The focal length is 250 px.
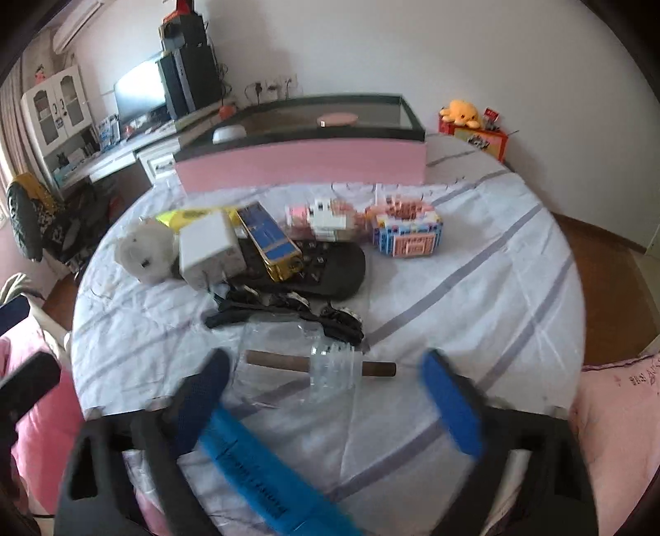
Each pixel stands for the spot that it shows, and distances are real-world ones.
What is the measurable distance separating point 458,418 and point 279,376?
8.4cm

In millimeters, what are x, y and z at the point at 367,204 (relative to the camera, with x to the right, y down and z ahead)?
(36, -66, 207)

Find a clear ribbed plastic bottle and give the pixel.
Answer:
[330, 365]

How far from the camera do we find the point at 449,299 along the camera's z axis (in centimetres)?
13.5

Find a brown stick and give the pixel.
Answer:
(281,363)

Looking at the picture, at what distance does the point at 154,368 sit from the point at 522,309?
228mm

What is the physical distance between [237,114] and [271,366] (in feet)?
1.37

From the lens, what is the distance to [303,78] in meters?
0.97

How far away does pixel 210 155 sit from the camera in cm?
23.0

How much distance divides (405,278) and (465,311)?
0.04 meters

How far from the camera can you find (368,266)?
0.524 ft

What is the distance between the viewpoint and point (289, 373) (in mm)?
119

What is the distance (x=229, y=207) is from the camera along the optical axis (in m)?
0.23

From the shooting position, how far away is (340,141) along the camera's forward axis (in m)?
0.20

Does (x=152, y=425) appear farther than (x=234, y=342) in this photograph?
No

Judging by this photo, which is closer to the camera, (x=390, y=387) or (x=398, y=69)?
(x=390, y=387)

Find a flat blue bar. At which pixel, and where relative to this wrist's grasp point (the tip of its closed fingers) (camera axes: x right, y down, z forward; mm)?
(252, 466), offset (-31, 39, -48)

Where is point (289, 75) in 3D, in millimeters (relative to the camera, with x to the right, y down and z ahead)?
(-181, -1051, 964)

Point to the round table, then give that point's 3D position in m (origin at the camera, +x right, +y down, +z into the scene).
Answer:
(474, 297), at (0.090, 0.009, 0.134)

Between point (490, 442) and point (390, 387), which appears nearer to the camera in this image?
point (490, 442)

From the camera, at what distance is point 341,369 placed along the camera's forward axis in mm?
117
